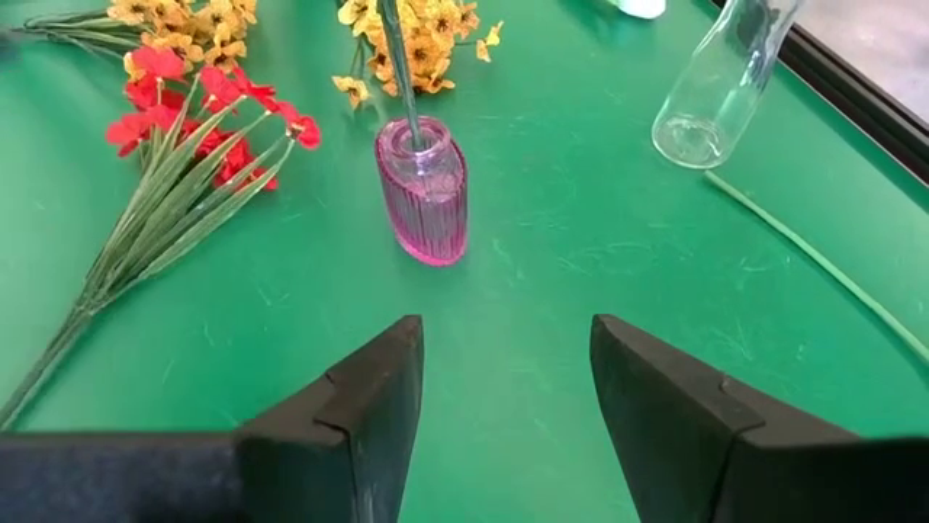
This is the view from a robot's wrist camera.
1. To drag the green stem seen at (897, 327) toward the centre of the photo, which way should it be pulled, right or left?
left
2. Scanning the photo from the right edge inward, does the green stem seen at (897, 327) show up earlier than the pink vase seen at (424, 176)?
yes
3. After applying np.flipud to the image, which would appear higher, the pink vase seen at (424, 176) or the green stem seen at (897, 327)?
the green stem
